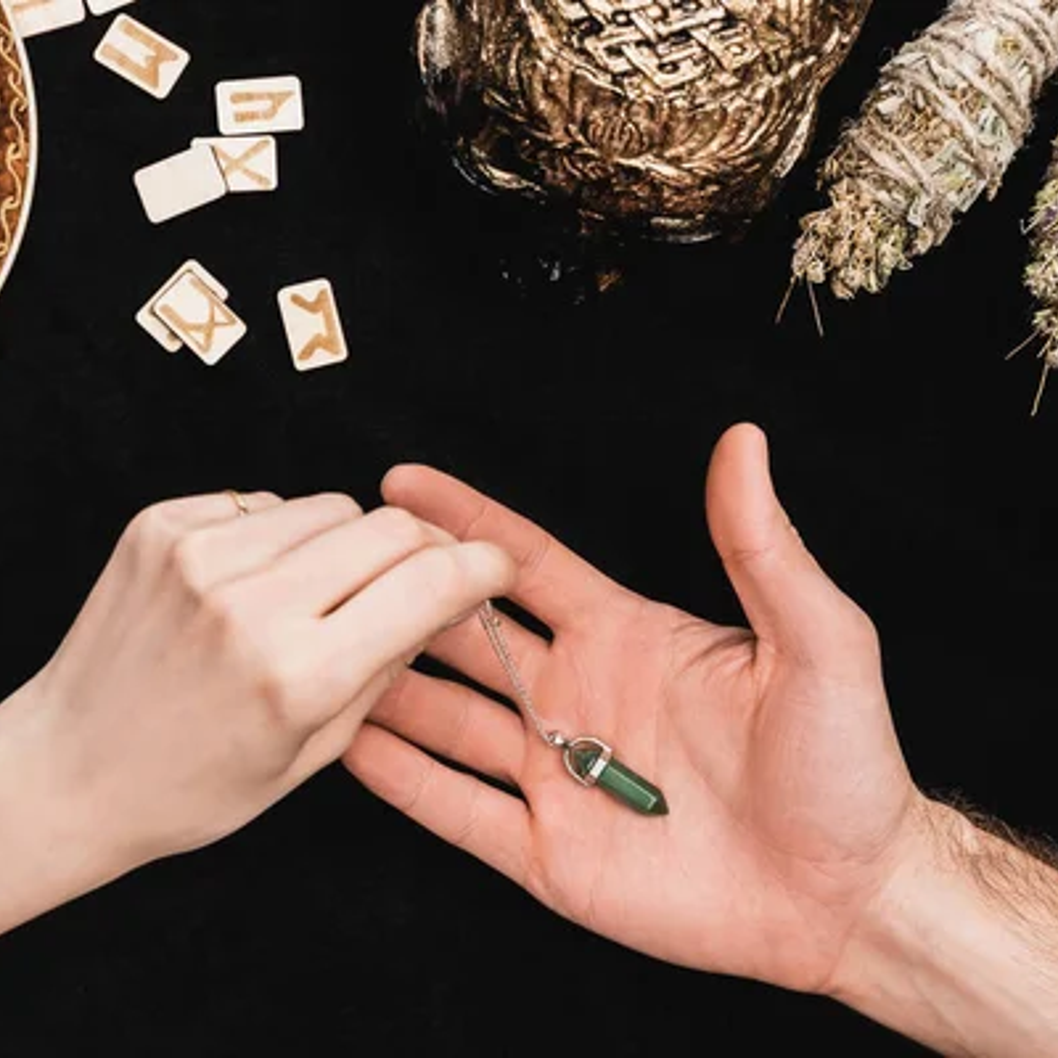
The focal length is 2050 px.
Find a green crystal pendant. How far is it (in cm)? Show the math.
Position in the image: (612, 776)
Edges: (562, 747), (667, 810)
Apparent span = √((667 − 562)² + (810 − 747)²) = 122 px
True span ≈ 3.6 cm
Depth = focal length × true span ÷ apparent span = 2050 × 3.6 ÷ 122 = 60.5 cm
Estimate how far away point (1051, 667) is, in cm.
67.5
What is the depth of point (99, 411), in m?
0.669
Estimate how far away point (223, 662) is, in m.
0.531
